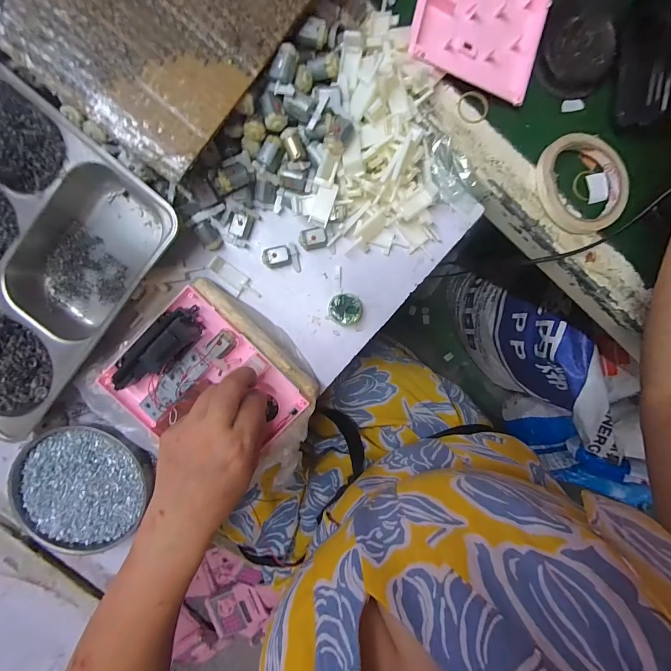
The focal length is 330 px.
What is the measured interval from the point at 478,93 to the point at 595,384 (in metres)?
0.434

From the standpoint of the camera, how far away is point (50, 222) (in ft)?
0.990

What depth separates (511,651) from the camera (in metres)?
0.155

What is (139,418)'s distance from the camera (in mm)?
324

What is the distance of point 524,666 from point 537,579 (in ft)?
0.126

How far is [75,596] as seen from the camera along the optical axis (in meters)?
0.383

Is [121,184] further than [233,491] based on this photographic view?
Yes

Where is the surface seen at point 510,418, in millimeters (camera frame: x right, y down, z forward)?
(521, 248, 978)

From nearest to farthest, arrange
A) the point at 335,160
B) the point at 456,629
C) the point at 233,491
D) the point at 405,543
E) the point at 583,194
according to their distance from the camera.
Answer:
the point at 456,629 < the point at 405,543 < the point at 233,491 < the point at 335,160 < the point at 583,194

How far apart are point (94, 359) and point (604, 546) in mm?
414

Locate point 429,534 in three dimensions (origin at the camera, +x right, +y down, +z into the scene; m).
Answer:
(0.061, 0.129, 0.214)

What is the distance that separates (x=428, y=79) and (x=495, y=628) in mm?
410

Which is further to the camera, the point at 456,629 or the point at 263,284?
the point at 263,284

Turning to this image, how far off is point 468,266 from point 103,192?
0.815 metres

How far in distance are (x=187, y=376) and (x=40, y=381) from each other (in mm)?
143

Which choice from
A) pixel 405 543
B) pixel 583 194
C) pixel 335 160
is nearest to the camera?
pixel 405 543

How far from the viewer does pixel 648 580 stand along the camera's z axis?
6.13 inches

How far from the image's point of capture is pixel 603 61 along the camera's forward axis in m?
0.323

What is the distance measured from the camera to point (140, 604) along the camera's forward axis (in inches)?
10.03

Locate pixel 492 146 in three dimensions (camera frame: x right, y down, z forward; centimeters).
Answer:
(15.7, -18.9, 32.9)

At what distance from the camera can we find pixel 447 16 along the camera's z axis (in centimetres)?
30.3

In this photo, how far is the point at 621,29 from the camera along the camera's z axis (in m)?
0.316

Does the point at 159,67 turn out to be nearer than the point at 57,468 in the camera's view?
Yes
